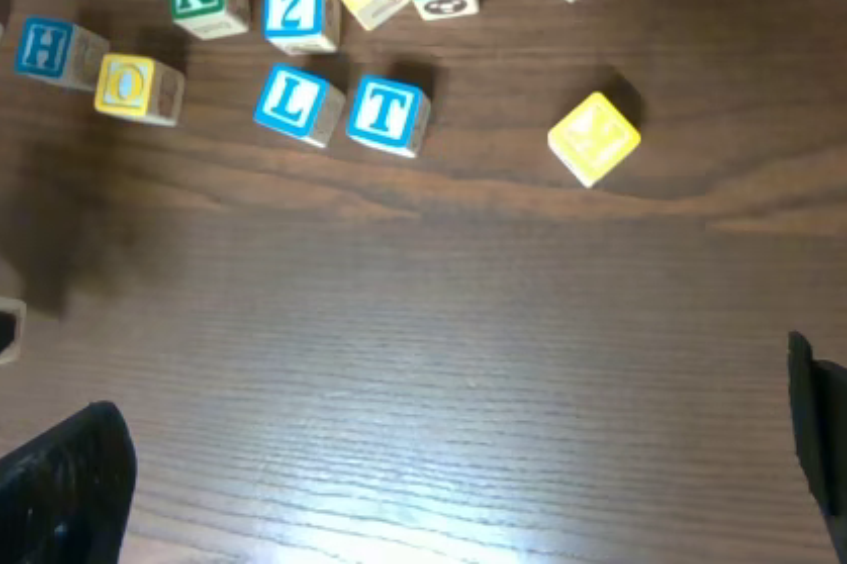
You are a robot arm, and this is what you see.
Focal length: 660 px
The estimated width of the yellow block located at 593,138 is 3.4 cm.
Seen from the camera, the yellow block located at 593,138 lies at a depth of 29.1 cm.
